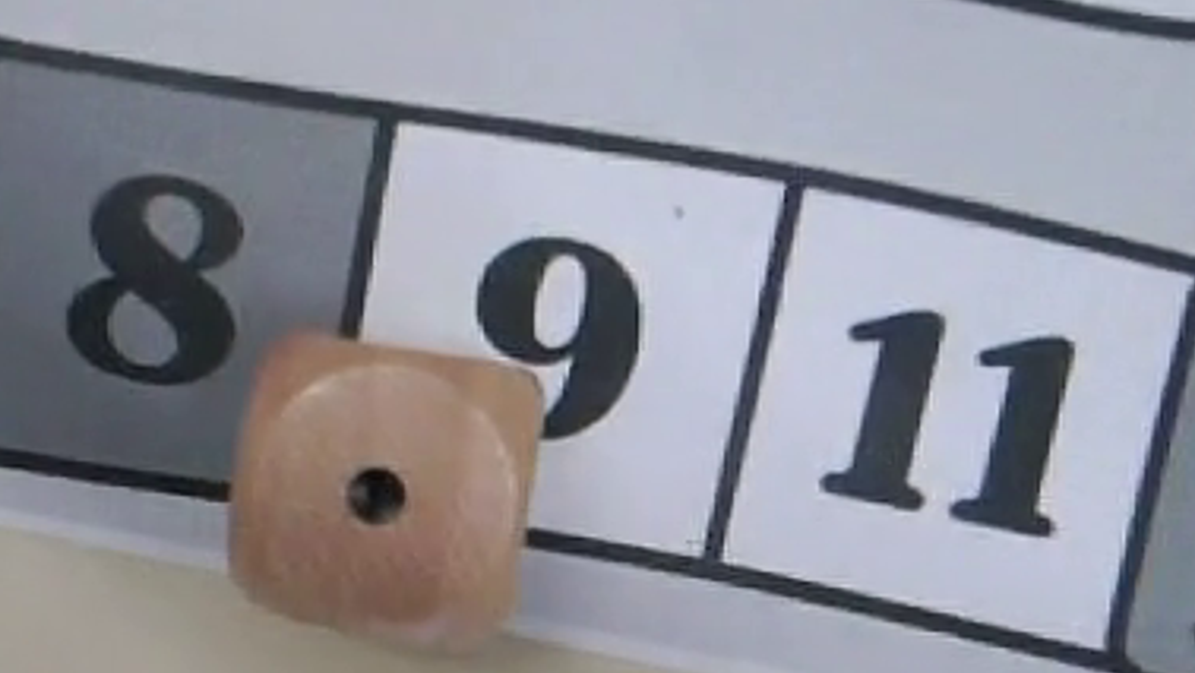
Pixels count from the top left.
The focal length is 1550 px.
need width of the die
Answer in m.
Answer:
0.029 m
